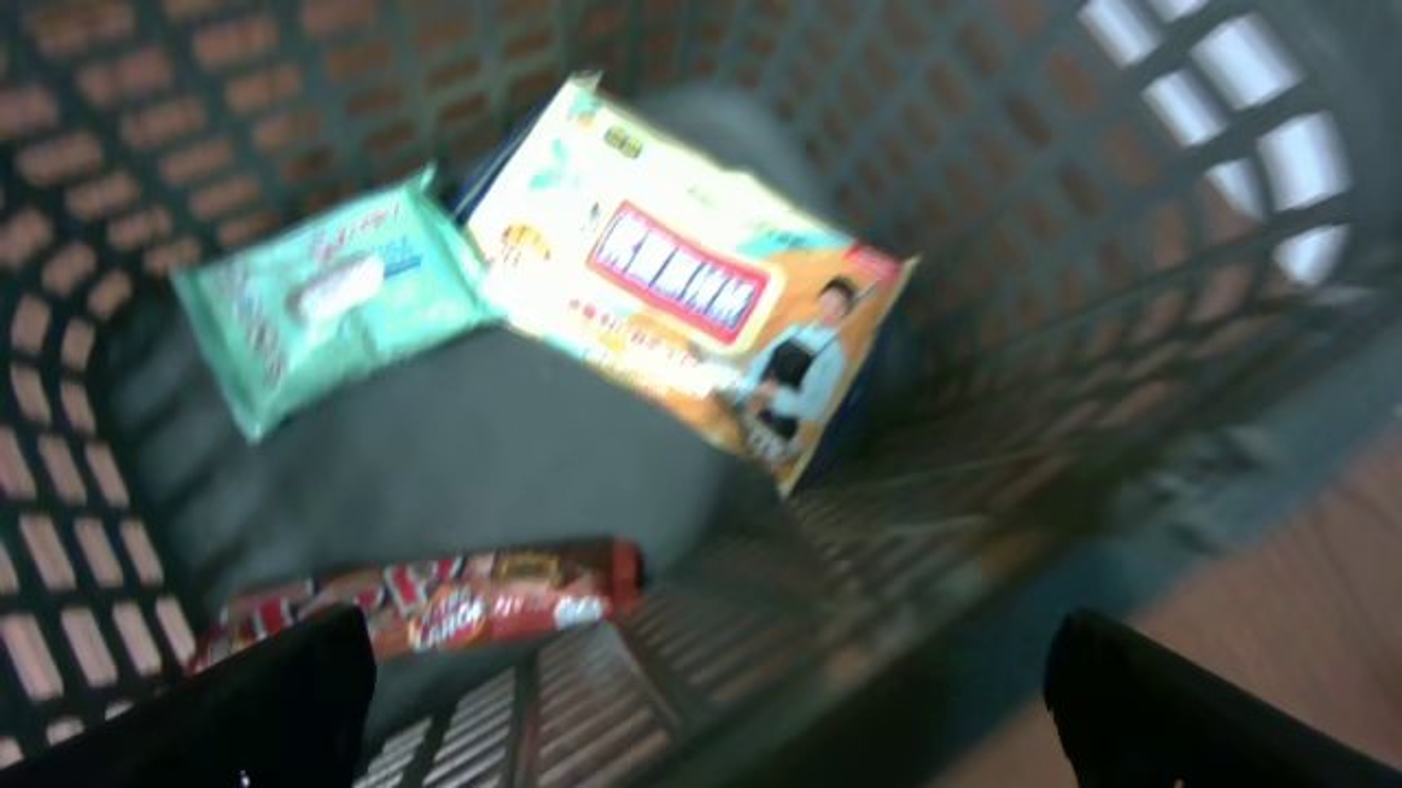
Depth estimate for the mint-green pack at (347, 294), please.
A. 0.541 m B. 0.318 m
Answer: B. 0.318 m
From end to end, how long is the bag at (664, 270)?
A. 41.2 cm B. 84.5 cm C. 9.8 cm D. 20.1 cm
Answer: D. 20.1 cm
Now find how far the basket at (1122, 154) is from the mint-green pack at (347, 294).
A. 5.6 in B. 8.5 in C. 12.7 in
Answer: C. 12.7 in
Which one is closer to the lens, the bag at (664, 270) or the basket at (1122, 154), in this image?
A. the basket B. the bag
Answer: A. the basket
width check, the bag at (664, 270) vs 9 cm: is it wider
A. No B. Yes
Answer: B. Yes
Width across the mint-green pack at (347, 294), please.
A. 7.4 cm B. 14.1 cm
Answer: A. 7.4 cm
